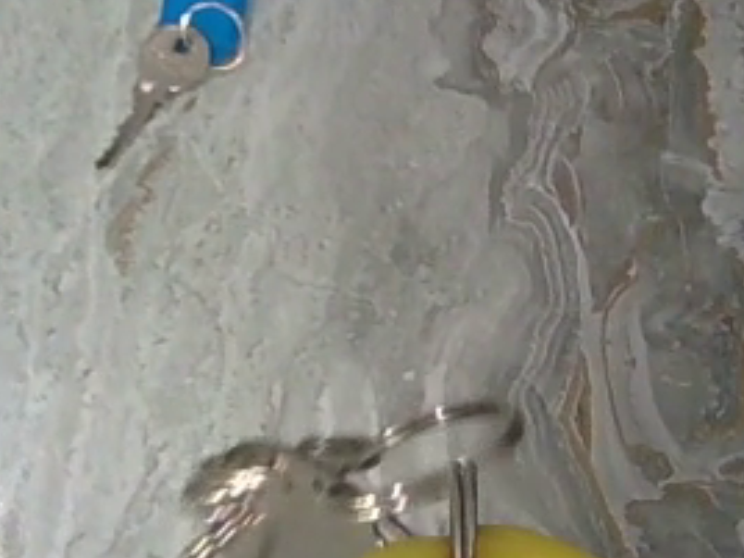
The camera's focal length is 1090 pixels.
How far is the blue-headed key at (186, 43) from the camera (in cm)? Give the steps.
Physical span ~ 2.4 cm
Opposite edges: (154, 32), (241, 62)
Span in pixels = sqrt((241 - 154)**2 + (62 - 32)**2) = 92 px
Distance from the camera = focal length * physical span / span in pixels = 1090 * 2.4 / 92 = 28.4 cm
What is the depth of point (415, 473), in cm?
23.8
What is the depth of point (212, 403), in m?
0.246
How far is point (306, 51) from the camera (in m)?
0.276
